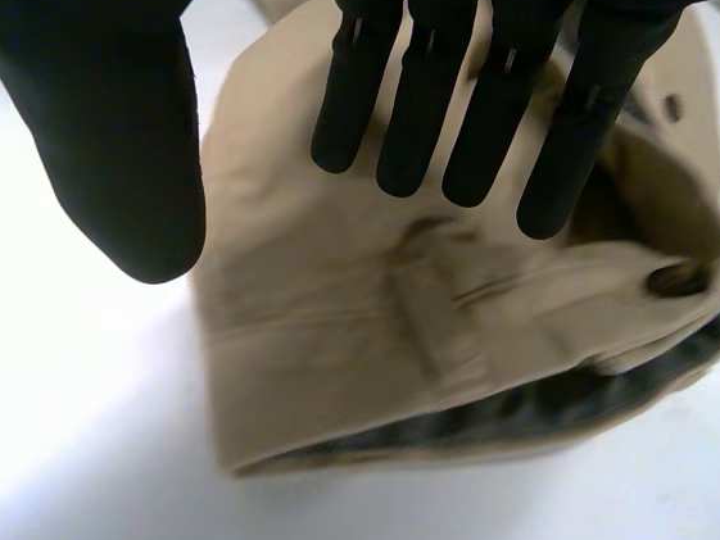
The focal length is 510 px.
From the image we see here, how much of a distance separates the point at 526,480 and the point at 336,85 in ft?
0.511

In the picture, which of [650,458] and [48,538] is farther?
[650,458]

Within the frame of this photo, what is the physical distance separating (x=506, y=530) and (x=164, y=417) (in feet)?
0.407

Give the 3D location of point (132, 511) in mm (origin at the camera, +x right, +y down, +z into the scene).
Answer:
(-70, 75, 157)

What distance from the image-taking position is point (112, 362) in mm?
176

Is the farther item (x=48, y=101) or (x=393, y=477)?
(x=393, y=477)

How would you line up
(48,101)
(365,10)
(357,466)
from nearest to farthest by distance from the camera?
(48,101) < (365,10) < (357,466)

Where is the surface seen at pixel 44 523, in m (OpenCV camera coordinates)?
(-0.094, 0.076, 0.150)

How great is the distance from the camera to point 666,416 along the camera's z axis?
0.225 metres

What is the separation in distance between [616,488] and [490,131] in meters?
0.153

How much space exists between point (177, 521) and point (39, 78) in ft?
0.465

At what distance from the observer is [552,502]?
0.614ft

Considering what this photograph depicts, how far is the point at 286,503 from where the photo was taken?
0.543 feet

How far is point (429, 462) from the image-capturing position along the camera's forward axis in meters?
0.182

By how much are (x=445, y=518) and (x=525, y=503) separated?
1.29 inches

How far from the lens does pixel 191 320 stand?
190mm

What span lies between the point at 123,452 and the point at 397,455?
91mm

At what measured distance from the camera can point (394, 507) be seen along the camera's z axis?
0.560 feet

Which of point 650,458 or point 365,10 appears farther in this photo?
point 650,458

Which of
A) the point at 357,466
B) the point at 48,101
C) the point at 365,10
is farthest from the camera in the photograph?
the point at 357,466

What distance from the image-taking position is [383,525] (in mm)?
167

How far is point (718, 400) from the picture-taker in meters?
0.239

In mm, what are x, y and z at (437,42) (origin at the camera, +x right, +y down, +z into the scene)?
(19, -57, 126)
